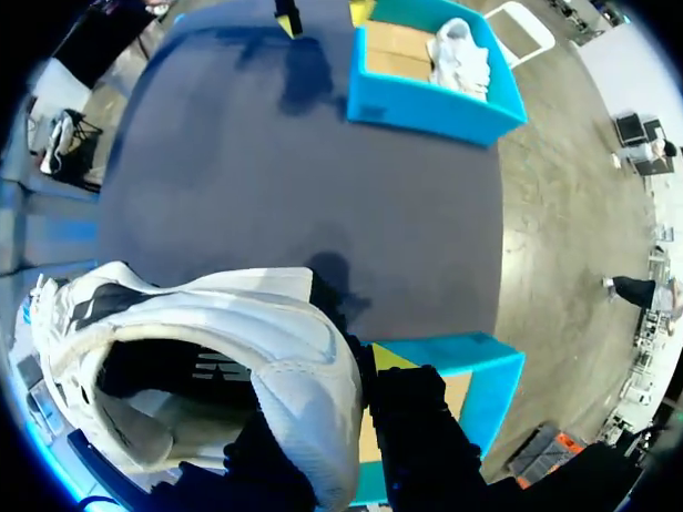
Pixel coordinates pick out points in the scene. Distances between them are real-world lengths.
Give an estimate of the distance between the point at <266, 265> and the point at <394, 196>. Answer in a sentence.
=> It comes to 247 mm.
I'd like the distance from the camera to the point at <266, 265>. Tell me briefly.
=> Around 380 mm.
The point at <419, 288> is how far from the camera? Answer in a sentence.
=> I'd say 398 mm.
